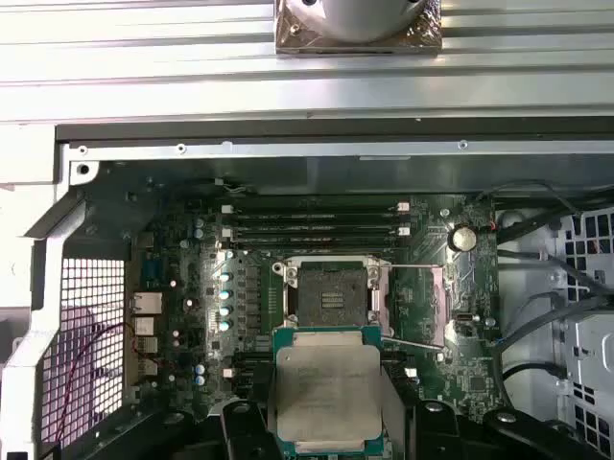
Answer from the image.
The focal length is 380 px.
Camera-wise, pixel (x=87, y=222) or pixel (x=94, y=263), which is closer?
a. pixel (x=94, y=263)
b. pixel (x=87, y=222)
b. pixel (x=87, y=222)
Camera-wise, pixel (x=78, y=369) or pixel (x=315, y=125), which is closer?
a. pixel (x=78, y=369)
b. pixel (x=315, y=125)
b. pixel (x=315, y=125)
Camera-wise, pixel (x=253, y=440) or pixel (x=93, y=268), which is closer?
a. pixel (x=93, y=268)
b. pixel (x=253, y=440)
b. pixel (x=253, y=440)
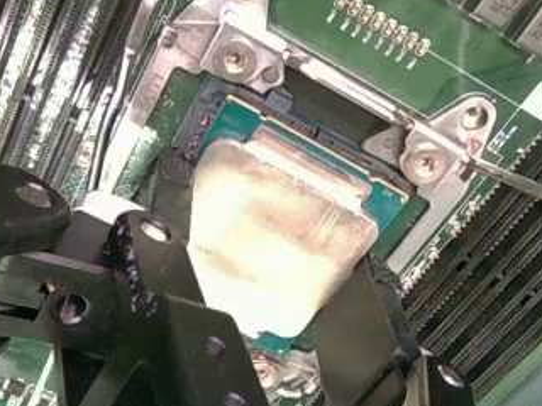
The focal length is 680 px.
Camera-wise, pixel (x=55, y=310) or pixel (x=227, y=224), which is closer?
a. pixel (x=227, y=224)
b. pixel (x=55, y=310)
b. pixel (x=55, y=310)
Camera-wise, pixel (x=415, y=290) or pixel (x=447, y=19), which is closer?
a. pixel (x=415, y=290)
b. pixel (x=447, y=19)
b. pixel (x=447, y=19)
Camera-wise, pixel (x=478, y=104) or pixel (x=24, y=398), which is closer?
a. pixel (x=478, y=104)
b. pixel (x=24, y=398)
a. pixel (x=478, y=104)
